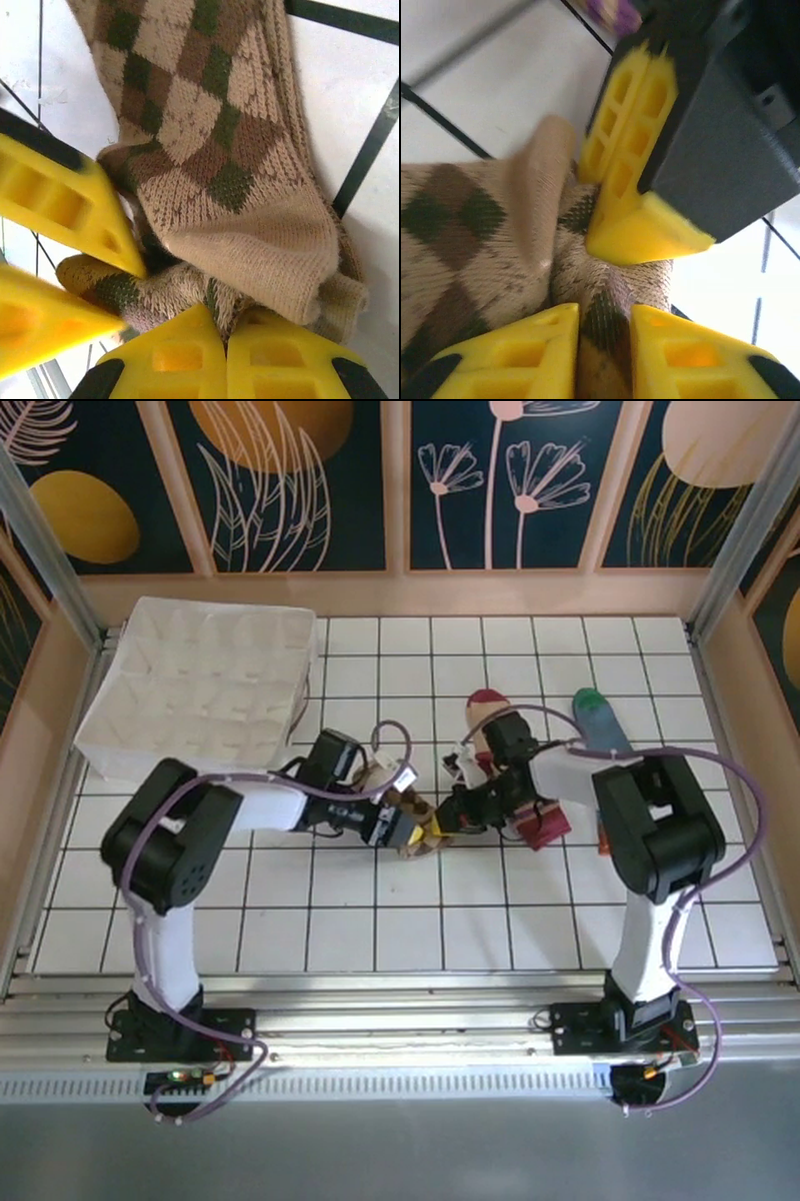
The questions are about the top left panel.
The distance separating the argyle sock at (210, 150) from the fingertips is 5.0 cm.
